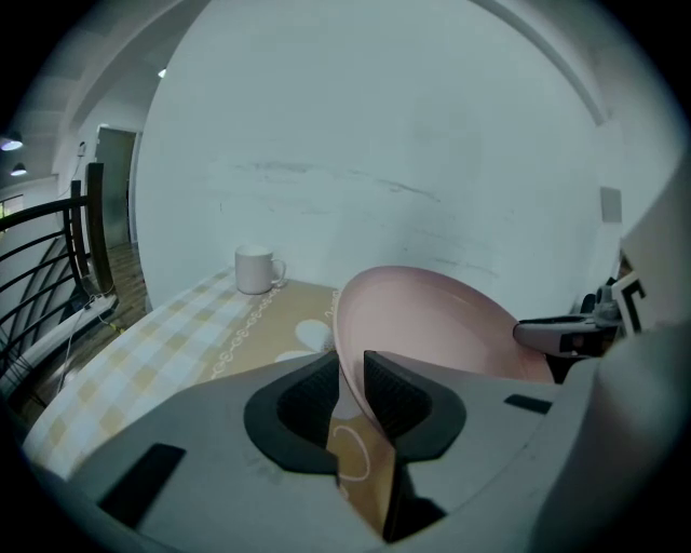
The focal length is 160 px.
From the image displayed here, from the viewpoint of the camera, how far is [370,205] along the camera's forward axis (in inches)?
14.41

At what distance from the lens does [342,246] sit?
40.0 centimetres

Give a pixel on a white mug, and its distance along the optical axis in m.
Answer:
[254, 267], 0.303 m

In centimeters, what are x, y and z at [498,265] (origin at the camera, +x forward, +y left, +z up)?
(41.3, -47.9, 2.9)

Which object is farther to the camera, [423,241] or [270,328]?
[423,241]

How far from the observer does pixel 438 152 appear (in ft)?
1.03

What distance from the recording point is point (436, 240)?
1.284ft

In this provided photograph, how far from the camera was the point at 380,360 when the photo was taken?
92mm

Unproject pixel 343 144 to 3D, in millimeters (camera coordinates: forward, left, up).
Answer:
(316, 11, 300)

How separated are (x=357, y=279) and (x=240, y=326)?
0.22 m

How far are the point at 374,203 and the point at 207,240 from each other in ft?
1.59

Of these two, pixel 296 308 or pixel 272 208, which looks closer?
pixel 296 308

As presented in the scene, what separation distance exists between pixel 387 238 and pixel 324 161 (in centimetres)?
23.7

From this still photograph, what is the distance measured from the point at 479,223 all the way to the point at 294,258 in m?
0.52

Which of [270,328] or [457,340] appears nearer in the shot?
[457,340]

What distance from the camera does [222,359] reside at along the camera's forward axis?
0.17m

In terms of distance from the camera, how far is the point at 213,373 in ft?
0.49

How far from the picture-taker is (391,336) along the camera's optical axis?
0.15 m
